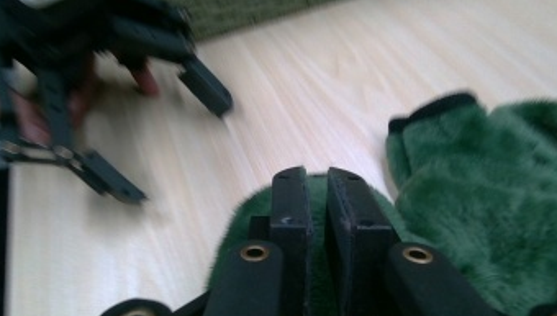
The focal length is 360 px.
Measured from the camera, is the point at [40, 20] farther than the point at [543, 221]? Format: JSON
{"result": true}
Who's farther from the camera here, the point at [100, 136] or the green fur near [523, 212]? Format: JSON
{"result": "point at [100, 136]"}
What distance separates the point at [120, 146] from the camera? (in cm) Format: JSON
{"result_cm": 24.7}
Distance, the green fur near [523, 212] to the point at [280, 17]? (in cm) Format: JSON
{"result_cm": 25.1}
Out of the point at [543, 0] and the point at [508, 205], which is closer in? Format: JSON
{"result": "point at [508, 205]"}
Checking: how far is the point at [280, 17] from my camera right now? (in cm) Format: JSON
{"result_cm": 32.1}
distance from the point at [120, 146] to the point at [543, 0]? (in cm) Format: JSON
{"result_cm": 37.4}
